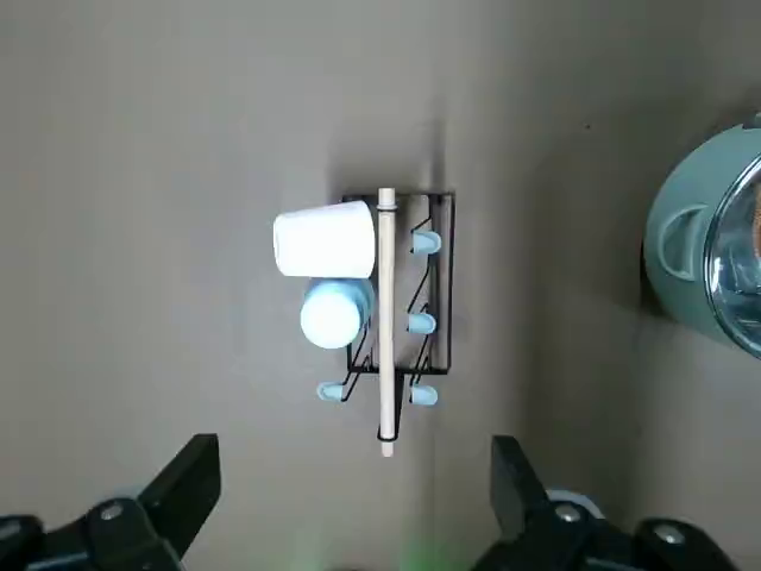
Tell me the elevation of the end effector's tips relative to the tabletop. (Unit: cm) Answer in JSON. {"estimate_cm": 42.6}
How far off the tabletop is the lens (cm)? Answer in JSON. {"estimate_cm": 56.6}
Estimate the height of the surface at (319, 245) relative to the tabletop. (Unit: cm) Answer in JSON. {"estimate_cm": 16.0}
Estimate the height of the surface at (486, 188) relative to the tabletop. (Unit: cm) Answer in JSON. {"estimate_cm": 0.0}
